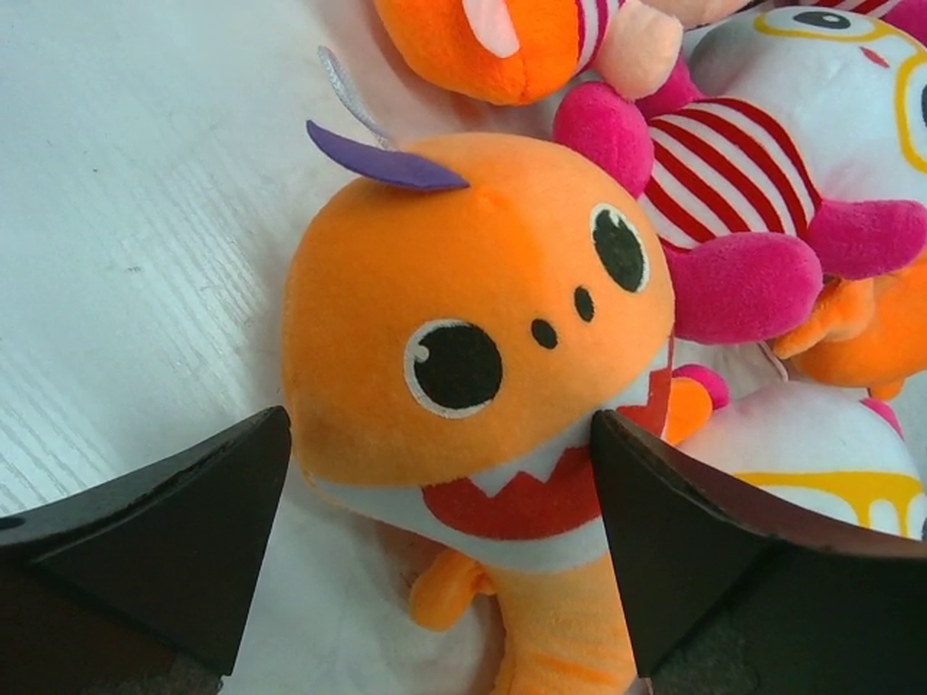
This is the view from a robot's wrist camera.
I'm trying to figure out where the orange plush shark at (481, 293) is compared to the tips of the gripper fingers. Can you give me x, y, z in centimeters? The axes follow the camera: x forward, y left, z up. [-1.9, -1.0, 3.1]
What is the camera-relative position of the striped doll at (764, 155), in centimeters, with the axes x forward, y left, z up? [21.0, -11.3, 7.4]
